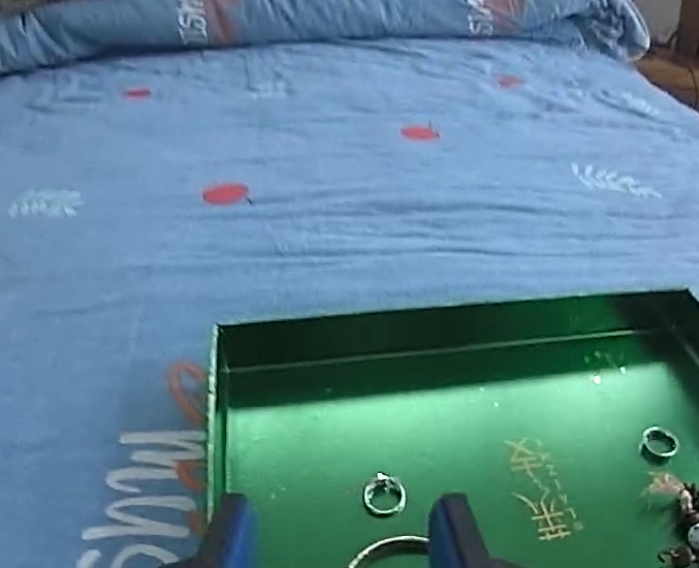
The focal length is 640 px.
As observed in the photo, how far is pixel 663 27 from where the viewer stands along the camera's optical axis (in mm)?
1723

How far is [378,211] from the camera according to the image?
1.749ft

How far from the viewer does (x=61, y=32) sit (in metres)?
1.067

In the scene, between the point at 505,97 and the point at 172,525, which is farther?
the point at 505,97

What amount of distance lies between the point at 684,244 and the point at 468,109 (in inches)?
14.48

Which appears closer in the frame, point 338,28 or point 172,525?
point 172,525

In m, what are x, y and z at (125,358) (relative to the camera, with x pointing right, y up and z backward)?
(-0.136, -0.044, -0.367)

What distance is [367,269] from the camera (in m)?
0.453

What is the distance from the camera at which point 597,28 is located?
47.79 inches

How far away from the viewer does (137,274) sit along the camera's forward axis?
1.473ft

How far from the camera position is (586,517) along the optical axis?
0.875ft

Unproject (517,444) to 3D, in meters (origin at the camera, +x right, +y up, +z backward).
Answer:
(0.086, -0.081, -0.309)

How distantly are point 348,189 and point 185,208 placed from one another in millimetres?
145

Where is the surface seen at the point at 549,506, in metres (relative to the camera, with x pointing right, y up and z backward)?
(0.094, -0.103, -0.274)

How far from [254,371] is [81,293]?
16.4 centimetres

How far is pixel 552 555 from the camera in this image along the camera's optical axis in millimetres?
251

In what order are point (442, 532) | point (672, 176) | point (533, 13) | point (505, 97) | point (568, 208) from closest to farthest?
point (442, 532) < point (568, 208) < point (672, 176) < point (505, 97) < point (533, 13)

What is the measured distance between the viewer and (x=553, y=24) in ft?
3.928

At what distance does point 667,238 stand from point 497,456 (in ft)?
1.068

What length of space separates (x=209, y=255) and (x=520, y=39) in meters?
0.993

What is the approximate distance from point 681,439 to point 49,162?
0.673m

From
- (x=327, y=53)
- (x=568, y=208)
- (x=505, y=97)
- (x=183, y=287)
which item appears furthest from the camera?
(x=327, y=53)

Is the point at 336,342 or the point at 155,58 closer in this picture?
the point at 336,342
